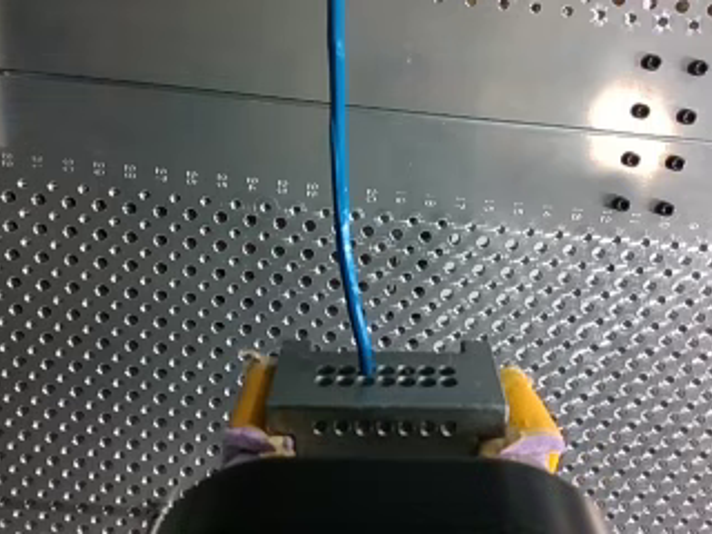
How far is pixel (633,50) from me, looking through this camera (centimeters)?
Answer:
42.1
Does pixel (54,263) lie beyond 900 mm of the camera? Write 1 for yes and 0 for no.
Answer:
0
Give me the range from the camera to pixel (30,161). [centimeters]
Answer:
45.1
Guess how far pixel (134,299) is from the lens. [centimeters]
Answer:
47.7
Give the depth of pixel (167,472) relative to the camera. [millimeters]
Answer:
517
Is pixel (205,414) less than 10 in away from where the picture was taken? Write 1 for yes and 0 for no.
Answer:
0
